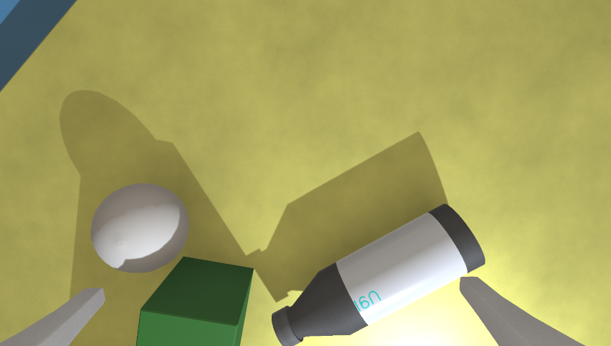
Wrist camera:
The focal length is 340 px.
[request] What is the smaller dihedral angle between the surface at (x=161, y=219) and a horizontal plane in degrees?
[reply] 50°
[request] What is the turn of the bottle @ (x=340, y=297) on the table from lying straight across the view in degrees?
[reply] 30°
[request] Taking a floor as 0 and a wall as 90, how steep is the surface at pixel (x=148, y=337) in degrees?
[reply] 0°
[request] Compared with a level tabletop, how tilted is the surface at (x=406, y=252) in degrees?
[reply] 43°
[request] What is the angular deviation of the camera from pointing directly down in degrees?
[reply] 9°
